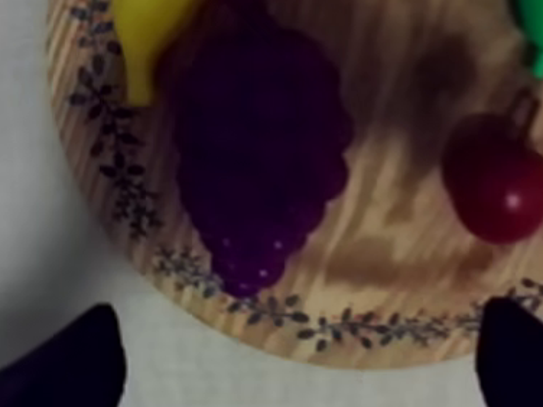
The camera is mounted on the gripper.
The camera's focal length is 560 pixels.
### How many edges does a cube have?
A cube has twelve edges.

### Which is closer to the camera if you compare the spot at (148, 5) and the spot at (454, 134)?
the spot at (148, 5)

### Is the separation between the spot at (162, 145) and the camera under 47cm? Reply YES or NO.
YES

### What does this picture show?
A round wooden board with a dark leafy border holds a purple toy bunch of grapes, a shiny red fruit-like item, and parts of a yellow and a green object, with dark gripper tips at the lower corners.

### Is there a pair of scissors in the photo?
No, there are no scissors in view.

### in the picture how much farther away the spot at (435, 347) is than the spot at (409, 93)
4.2cm

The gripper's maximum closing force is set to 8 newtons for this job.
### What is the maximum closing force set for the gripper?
8 newtons

